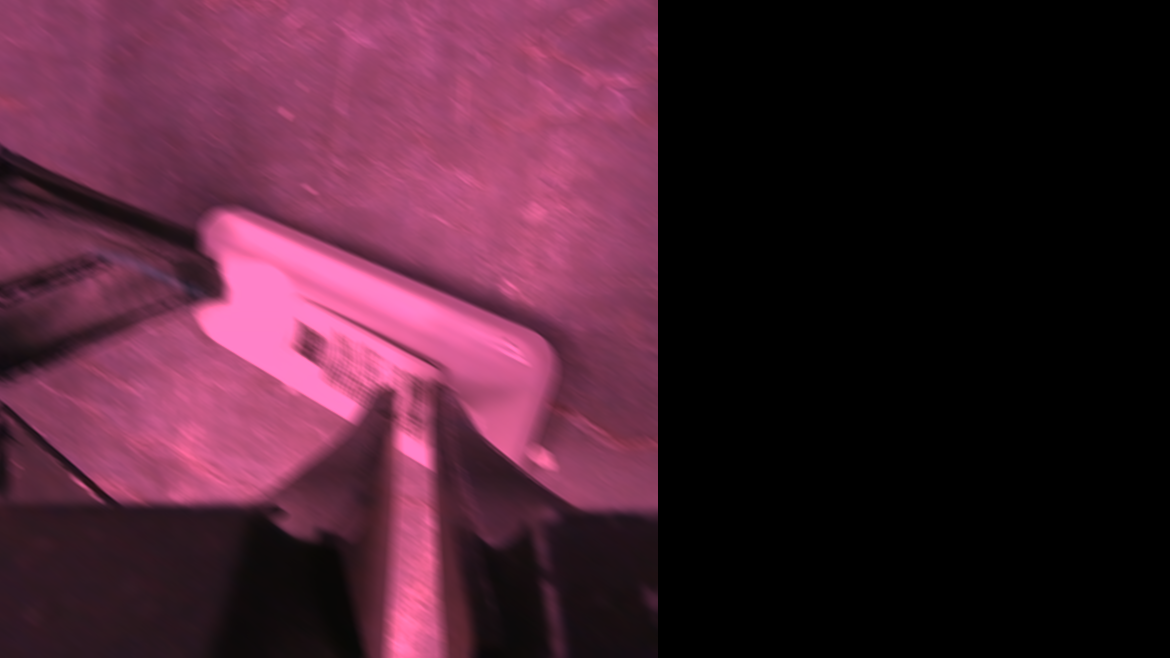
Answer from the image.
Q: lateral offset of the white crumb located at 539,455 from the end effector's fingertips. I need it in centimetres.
right 3.7
